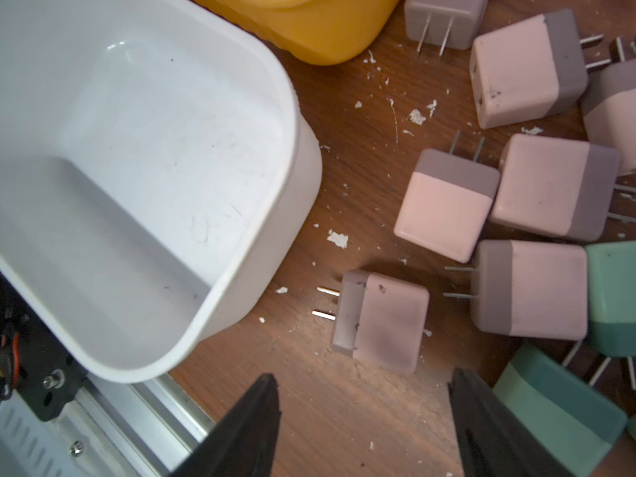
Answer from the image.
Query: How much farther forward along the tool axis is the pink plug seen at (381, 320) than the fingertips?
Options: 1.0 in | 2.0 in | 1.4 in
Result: 2.0 in
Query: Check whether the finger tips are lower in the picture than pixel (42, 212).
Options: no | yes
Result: yes
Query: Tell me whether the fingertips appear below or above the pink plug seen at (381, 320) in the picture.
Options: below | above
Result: below
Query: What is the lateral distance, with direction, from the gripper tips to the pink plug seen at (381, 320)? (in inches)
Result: right: 0.5 in
